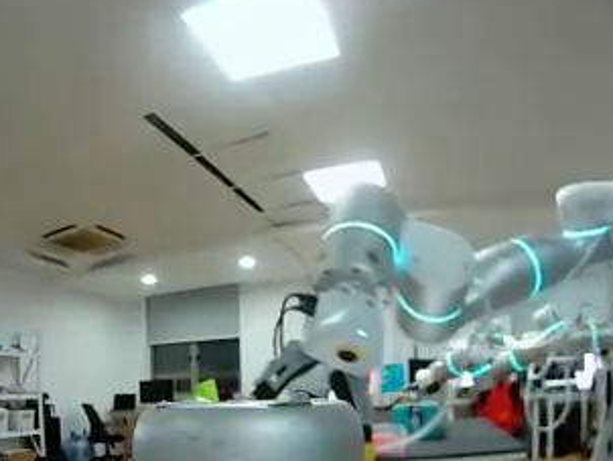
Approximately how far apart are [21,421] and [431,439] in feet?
14.001

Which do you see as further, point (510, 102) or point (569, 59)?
point (510, 102)

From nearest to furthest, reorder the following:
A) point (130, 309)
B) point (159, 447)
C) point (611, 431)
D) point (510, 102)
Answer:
point (159, 447), point (611, 431), point (510, 102), point (130, 309)

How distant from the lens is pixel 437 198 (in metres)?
3.796

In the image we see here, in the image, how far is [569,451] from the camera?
3780 millimetres

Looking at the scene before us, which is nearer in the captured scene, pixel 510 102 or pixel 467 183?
pixel 510 102

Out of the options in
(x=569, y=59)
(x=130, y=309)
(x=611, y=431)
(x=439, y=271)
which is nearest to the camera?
(x=439, y=271)

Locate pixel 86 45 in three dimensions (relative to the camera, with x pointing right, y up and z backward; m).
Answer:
(-1.023, 0.994, -1.806)

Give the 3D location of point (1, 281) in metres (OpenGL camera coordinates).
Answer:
(-3.565, -0.381, -4.134)

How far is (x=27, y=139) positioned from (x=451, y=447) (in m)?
2.960

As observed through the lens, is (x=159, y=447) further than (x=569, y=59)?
No

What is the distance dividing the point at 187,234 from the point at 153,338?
2424mm

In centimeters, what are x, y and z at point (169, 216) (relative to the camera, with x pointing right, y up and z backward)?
(-123.1, 16.3, -379.8)

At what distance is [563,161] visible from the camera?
308.1 centimetres

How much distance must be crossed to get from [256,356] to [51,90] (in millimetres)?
4334

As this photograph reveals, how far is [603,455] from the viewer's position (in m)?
1.646

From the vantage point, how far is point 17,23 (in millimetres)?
1519

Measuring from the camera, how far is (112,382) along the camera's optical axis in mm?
5278

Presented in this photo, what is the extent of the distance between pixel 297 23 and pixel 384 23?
17.23 inches

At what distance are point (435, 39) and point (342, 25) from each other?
0.491 metres

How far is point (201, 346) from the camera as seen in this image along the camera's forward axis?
562.0 cm

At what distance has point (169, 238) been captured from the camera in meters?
4.242

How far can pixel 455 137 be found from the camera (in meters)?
2.915
